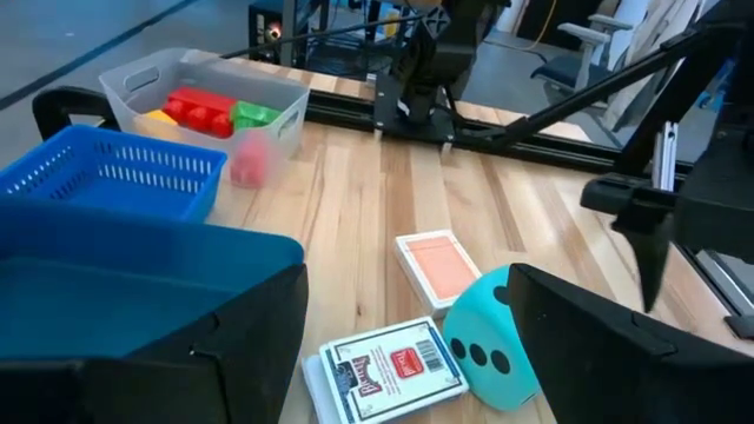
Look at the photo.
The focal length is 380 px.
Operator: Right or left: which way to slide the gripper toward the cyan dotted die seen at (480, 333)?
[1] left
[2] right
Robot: 2
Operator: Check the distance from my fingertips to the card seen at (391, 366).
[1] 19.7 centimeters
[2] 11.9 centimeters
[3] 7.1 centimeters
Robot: 1
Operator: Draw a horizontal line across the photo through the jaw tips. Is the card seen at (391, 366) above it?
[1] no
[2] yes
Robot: 1
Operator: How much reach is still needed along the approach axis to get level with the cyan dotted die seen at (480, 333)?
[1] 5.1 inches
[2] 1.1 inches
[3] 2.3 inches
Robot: 1
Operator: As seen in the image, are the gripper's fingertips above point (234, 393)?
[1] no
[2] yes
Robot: 2
